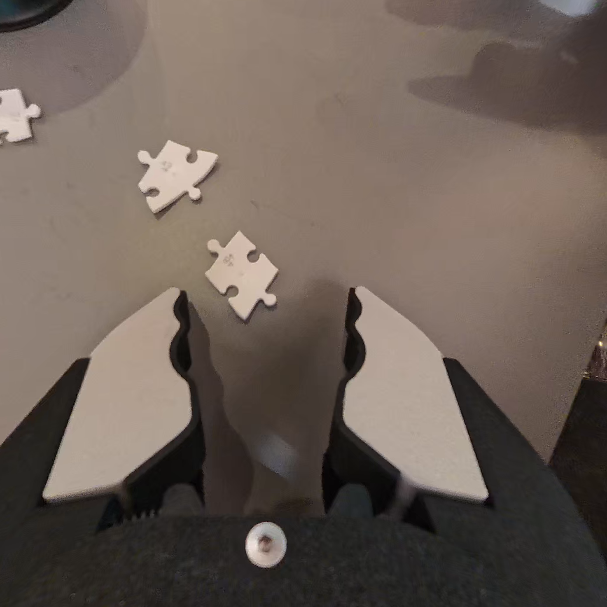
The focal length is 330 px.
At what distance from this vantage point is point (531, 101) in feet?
0.648

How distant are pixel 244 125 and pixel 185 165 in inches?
1.47

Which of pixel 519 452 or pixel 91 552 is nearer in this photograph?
pixel 91 552

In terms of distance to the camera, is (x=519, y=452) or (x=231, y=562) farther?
(x=519, y=452)

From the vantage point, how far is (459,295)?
0.167m

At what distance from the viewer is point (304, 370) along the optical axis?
0.484 ft

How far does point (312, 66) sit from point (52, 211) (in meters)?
0.149

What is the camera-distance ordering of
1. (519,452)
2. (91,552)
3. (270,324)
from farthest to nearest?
(270,324) → (519,452) → (91,552)

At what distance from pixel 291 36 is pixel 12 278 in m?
0.184

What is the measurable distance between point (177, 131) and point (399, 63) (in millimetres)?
125

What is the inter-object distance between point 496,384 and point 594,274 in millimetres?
78

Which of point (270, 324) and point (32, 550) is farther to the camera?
point (270, 324)

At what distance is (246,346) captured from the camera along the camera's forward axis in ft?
0.477

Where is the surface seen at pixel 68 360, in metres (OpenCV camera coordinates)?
(-0.101, 0.024, 0.131)

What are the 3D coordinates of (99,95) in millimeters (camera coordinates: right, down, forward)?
(-101, -102, 157)

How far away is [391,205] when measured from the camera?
0.171 m

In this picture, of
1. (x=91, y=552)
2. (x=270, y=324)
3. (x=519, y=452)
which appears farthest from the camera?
(x=270, y=324)

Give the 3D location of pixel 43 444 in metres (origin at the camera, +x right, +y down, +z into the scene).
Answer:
(-0.053, 0.029, 0.061)

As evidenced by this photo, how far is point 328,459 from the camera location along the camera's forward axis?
5.58 inches

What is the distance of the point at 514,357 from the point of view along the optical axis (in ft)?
0.543

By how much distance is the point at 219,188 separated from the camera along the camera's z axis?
158 millimetres

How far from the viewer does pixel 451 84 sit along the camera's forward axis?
191 millimetres

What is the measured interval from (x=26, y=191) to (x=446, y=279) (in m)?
0.201
